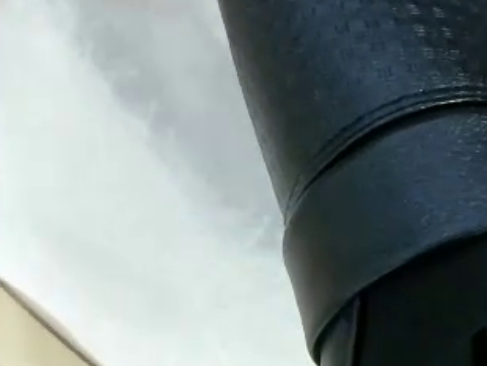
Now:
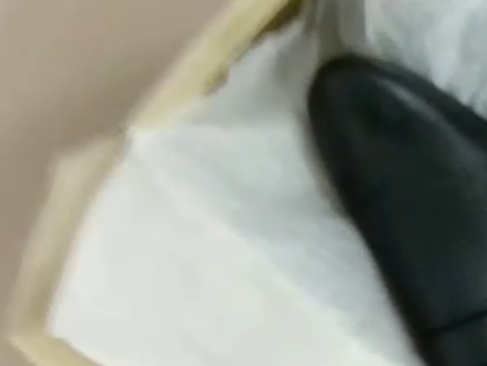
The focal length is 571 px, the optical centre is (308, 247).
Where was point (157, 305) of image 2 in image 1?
[14, 172]
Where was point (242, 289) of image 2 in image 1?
[110, 143]
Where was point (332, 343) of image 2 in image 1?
[207, 209]
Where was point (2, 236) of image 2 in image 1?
out of view
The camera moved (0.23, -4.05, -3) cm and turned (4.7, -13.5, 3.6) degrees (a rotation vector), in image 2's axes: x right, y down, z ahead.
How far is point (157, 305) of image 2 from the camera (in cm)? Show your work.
Match in image 1: (14, 172)
Lens distortion: too large to triangulate
Depth by eye ~ 31.4 cm
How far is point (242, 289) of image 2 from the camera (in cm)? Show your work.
Match in image 1: (110, 143)
Lens distortion: too large to triangulate
Depth by eye ~ 26.9 cm
